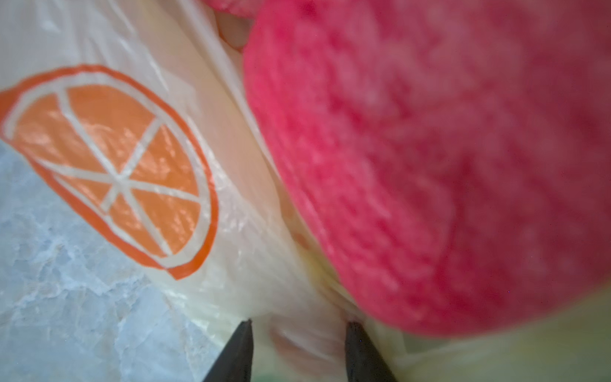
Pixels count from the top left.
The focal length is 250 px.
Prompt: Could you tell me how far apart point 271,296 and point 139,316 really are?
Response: The actual distance between point 271,296 and point 139,316 is close to 6.9 cm.

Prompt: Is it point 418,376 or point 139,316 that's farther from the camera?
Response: Of point 418,376 and point 139,316, the one farther from the camera is point 139,316.

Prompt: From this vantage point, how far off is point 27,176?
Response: The camera sees point 27,176 at a depth of 12.0 cm.

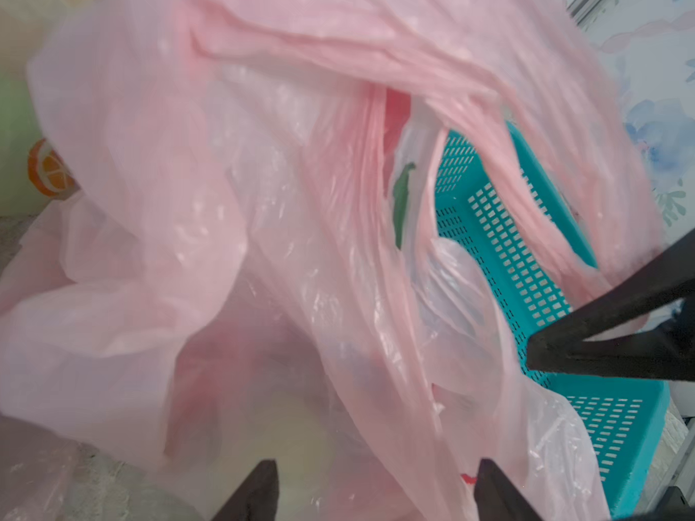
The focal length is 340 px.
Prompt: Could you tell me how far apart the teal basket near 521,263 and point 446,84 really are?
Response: The actual distance between the teal basket near 521,263 and point 446,84 is close to 40.2 cm.

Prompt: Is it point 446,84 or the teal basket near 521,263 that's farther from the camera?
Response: Of point 446,84 and the teal basket near 521,263, the one farther from the camera is the teal basket near 521,263.

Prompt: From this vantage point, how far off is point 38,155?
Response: The camera sees point 38,155 at a depth of 20.8 cm.

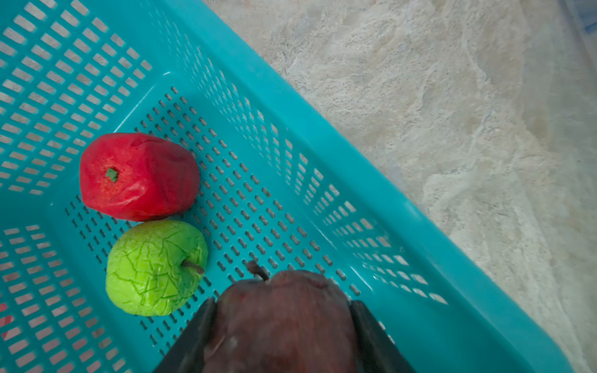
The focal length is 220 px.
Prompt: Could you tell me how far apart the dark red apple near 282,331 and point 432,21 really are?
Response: The actual distance between the dark red apple near 282,331 and point 432,21 is close to 25.6 cm.

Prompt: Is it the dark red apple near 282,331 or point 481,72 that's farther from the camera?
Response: Of the dark red apple near 282,331 and point 481,72, the one farther from the camera is point 481,72.

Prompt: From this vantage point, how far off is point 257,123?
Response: The camera sees point 257,123 at a depth of 13.5 cm.

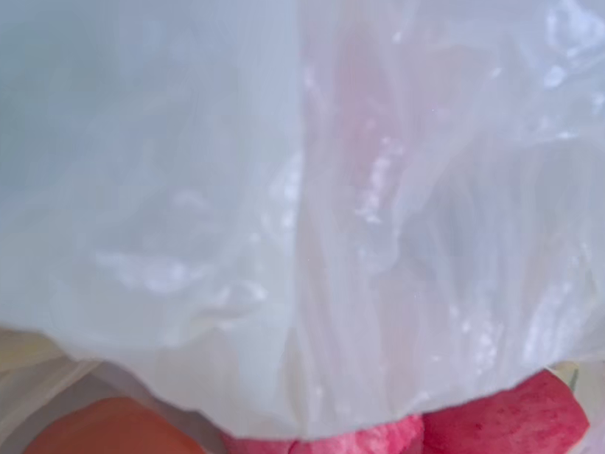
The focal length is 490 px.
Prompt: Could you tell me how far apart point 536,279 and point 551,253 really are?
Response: The actual distance between point 536,279 and point 551,253 is close to 0.5 cm.

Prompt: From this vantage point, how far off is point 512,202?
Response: The camera sees point 512,202 at a depth of 7.6 cm.

